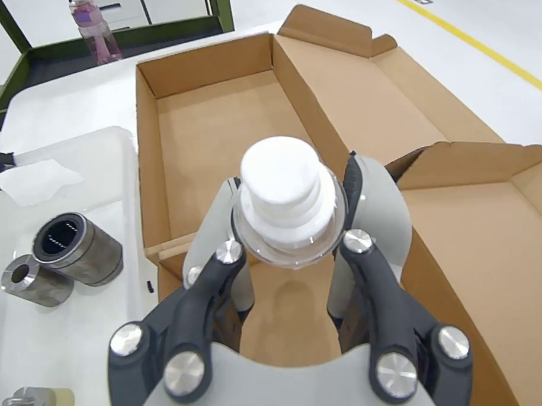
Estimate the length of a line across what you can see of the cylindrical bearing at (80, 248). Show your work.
True size ≈ 5.1 cm
Endpoints: (68, 275), (92, 223)
Size in the image = sqrt((92 - 68)^2 + (275 - 223)^2) = 57 px
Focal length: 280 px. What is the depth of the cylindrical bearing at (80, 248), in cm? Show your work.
Distance = focal length * true size / size in the image = 280 * 5.1 / 57 = 25.1 cm
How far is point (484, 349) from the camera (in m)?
0.189
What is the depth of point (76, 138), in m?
0.277
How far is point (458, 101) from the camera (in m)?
0.446
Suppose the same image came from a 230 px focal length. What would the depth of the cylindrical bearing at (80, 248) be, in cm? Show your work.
Distance = focal length * true size / size in the image = 230 * 5.1 / 57 = 20.6 cm
